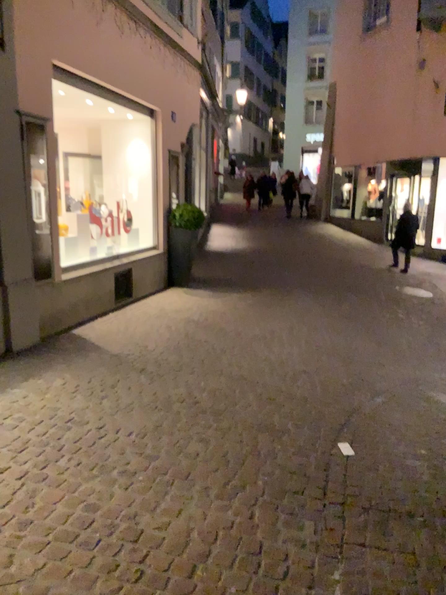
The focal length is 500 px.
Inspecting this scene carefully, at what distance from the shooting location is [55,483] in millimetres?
2418

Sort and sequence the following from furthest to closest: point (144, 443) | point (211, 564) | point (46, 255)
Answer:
point (46, 255) > point (144, 443) > point (211, 564)

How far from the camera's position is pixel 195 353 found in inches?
192

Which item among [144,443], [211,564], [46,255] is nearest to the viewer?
[211,564]

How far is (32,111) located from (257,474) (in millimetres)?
3653

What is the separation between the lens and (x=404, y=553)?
2.11 meters

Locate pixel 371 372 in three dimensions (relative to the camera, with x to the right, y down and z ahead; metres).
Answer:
(1.50, 0.81, 4.97)

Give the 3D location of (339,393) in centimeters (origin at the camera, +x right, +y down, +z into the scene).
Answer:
(100, 87, 425)

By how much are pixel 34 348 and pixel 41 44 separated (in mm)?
2804

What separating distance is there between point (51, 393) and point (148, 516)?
5.29ft

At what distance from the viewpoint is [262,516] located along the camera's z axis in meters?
2.31

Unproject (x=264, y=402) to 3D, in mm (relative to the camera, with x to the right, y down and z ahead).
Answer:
(330, 857, 3834)

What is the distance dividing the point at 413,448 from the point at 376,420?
1.63 ft

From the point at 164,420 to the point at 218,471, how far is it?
0.72 m

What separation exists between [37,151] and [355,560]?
4.07m

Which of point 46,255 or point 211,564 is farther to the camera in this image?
point 46,255

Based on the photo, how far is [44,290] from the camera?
4.62m

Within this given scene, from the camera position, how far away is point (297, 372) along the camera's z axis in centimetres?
470

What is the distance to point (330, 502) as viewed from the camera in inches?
97.4

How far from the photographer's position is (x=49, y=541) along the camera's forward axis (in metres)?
2.00

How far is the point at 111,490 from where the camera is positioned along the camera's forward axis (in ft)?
7.87
